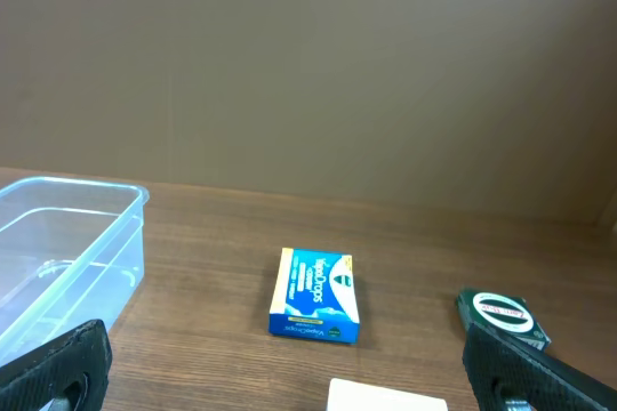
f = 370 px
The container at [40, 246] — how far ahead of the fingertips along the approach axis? About 25.8 cm, forward only.
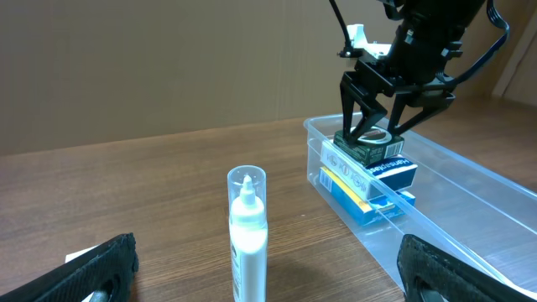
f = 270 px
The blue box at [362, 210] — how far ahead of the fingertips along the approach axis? About 18.0 cm, forward only.
